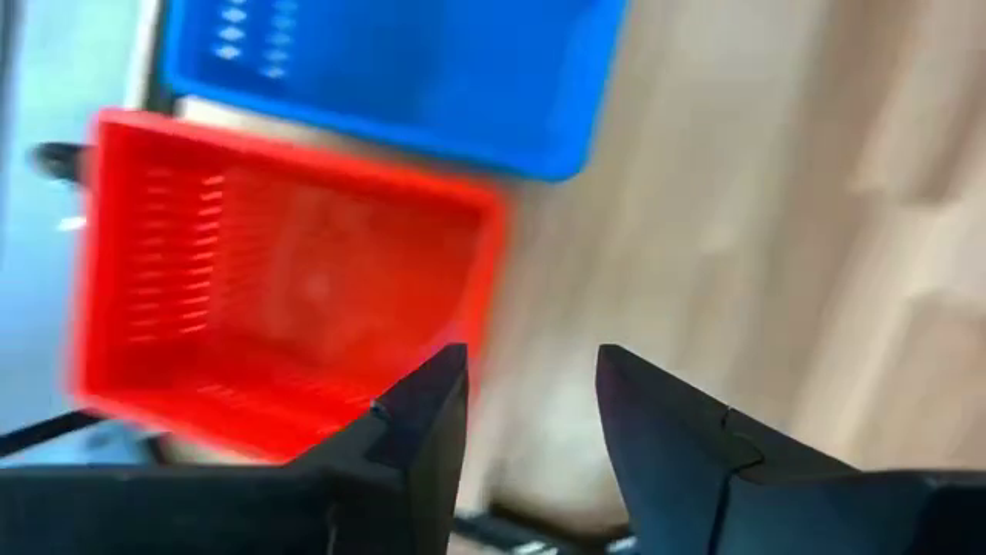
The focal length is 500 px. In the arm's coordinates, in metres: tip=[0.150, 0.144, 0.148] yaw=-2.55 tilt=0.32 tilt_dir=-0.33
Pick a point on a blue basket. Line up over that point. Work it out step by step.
Blue basket: pixel (464, 79)
Going straight down, the gripper lands at: (578, 288)
Gap right in the picture ≈ -0.050 m
Gap up in the picture ≈ 0.101 m
Picture right, in the arm's axes = (cos(yaw), sin(yaw)) = (cos(-2.55), sin(-2.55)) = (-0.830, -0.558)
Picture up, in the arm's axes = (-sin(yaw), cos(yaw)) = (0.558, -0.830)
Move = gap right * picture right + gap up * picture up = -0.050 * (-0.830, -0.558) + 0.101 * (0.558, -0.830) = (0.098, -0.056) m
Goal = tip + move = (0.150, 0.144) + (0.098, -0.056) = (0.248, 0.088) m
Length of the move = sqrt(0.098^2 + (-0.056)^2) = 0.113 m
Lined up before the move (within 0.02 m)? 0.113 >= 0.02, so no
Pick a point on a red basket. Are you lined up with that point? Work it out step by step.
Red basket: pixel (293, 262)
Going straight down, the gripper lands at: (578, 288)
Gap right in the picture ≈ -0.151 m
Gap up in the picture ≈ 0.015 m
Picture right, in the arm's axes = (cos(yaw), sin(yaw)) = (cos(-2.55), sin(-2.55)) = (-0.830, -0.558)
Picture up, in the arm's axes = (-sin(yaw), cos(yaw)) = (0.558, -0.830)
Move = gap right * picture right + gap up * picture up = -0.151 * (-0.830, -0.558) + 0.015 * (0.558, -0.830) = (0.134, 0.072) m
Goal = tip + move = (0.150, 0.144) + (0.134, 0.072) = (0.284, 0.216) m
Length of the move = sqrt(0.134^2 + 0.072^2) = 0.152 m
Lined up (within 0.02 m)? 0.152 >= 0.02, so no
